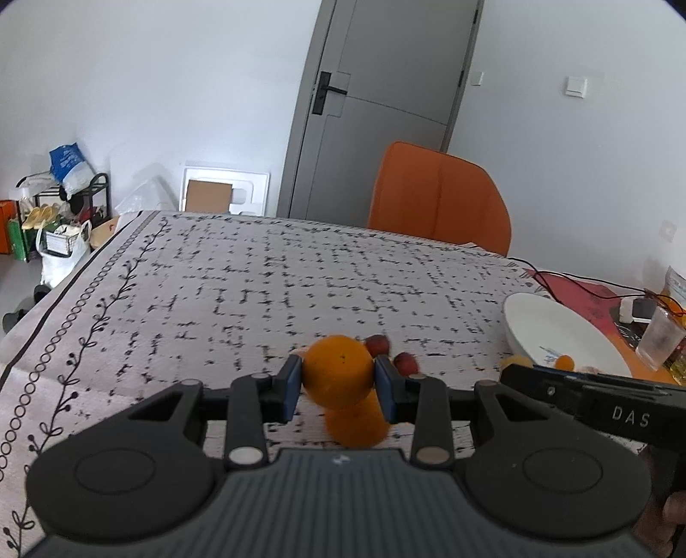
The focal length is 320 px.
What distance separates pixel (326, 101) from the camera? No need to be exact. 141 centimetres
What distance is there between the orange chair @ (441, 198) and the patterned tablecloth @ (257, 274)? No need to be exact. 65 centimetres
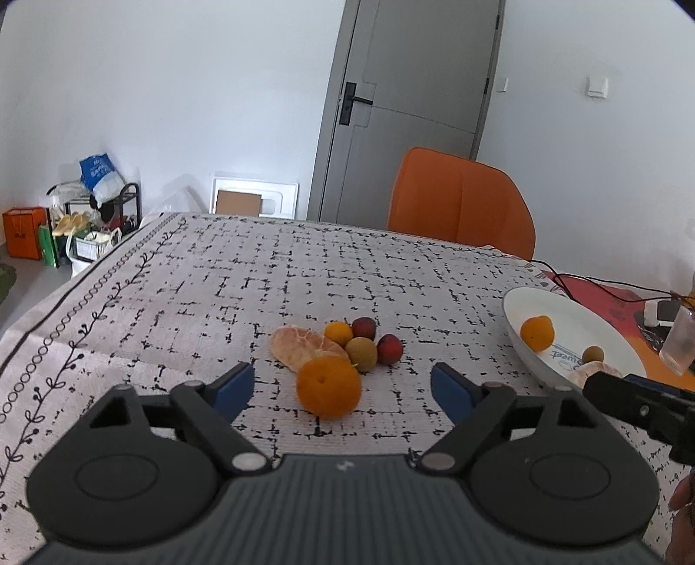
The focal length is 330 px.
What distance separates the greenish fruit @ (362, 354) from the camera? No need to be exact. 24 centimetres
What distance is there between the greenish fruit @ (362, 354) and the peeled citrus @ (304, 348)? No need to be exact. 4 centimetres
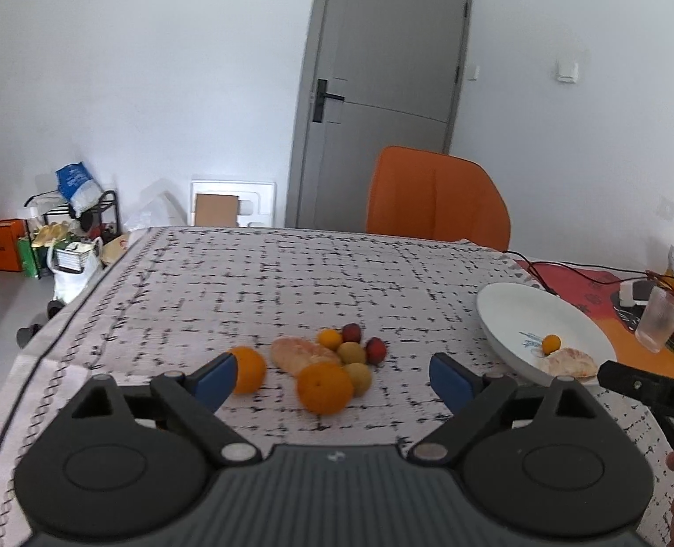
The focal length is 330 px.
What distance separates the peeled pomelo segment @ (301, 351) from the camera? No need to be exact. 27 centimetres
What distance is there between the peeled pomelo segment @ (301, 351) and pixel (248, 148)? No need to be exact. 153 centimetres
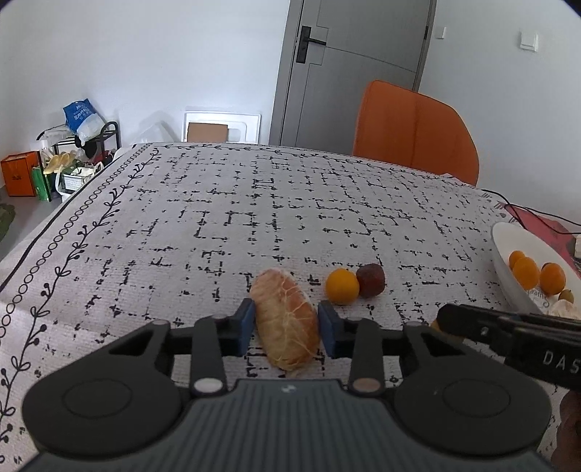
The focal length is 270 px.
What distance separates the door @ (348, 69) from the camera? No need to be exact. 131 centimetres
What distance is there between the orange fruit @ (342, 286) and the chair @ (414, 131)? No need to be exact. 70 centimetres
